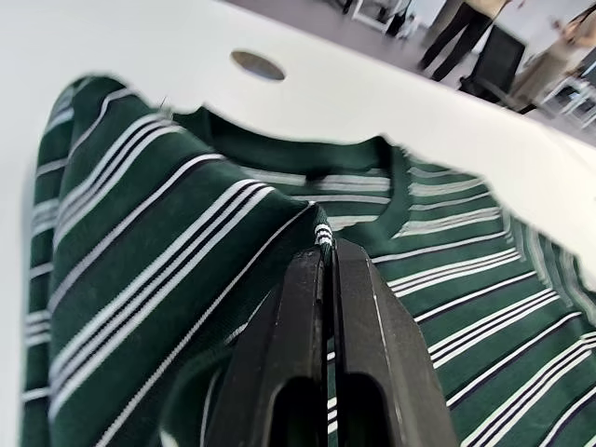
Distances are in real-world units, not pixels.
Calculate the distance from pixel (59, 392) to pixel (27, 329). Round it.
Answer:
It comes to 3 centimetres.
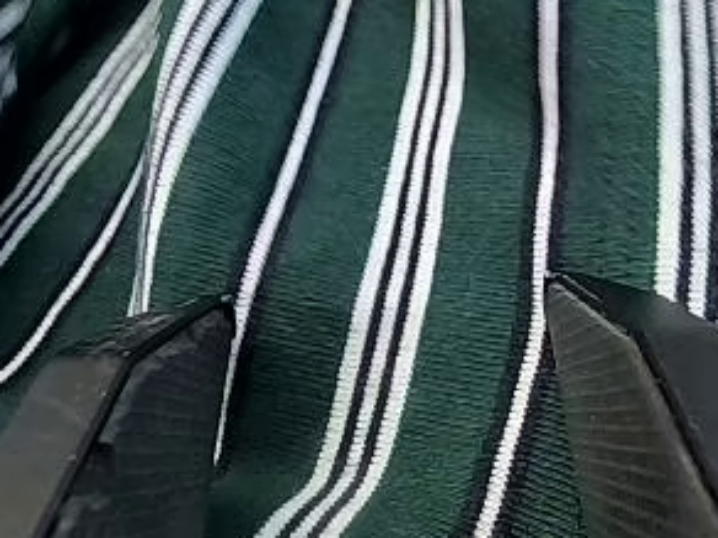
Calculate the distance from pixel (608, 151) to pixel (500, 421). Round it.
Answer:
It comes to 4 centimetres.
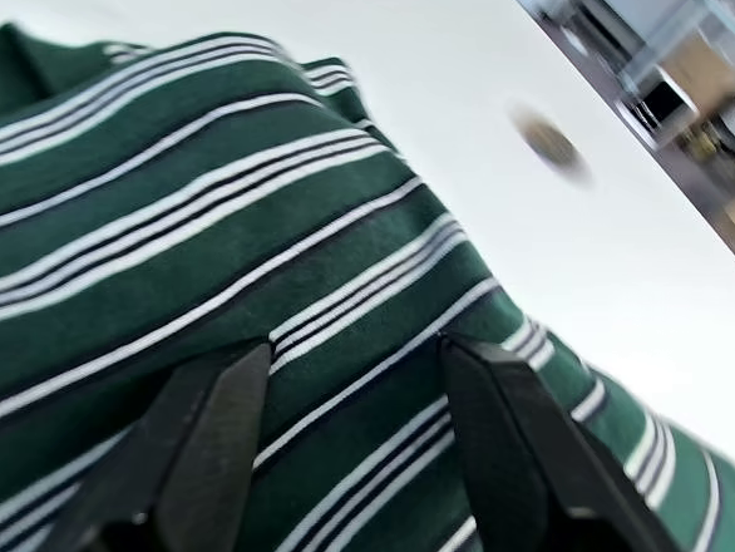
Calculate the distance from pixel (369, 503) to pixel (257, 269). Round it.
Answer:
It comes to 7 centimetres.
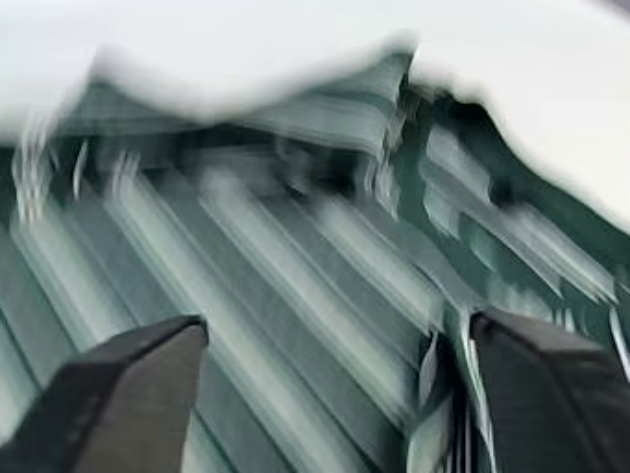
Calculate the distance from pixel (102, 128) to pixel (619, 433). Round it.
Answer:
It comes to 26 centimetres.
